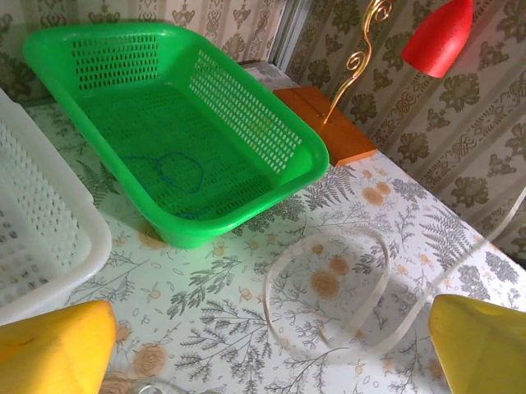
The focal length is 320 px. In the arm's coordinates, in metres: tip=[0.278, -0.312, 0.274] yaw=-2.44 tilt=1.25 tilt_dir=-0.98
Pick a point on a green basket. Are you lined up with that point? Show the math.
Green basket: at (247, 111)
Spot straight below the gripper: below the image
Gap right in the image ≈ 0.022 m
Gap up in the image ≈ 0.407 m
Image right, in the arm's axes = (cos(yaw), sin(yaw)) = (cos(-2.44), sin(-2.44)) = (-0.764, -0.645)
Image up, in the arm's axes = (-sin(yaw), cos(yaw)) = (0.645, -0.764)
Move = gap right × image right + gap up × image up = 0.022 × (-0.764, -0.645) + 0.407 × (0.645, -0.764) = (0.246, -0.325) m
New position = tip + move = (0.278, -0.312) + (0.246, -0.325) = (0.524, -0.637) m
Distance to move = √(0.246² + (-0.325)²) = 0.408 m
Lined up (within 0.02 m)? 0.408 ≥ 0.02, so no
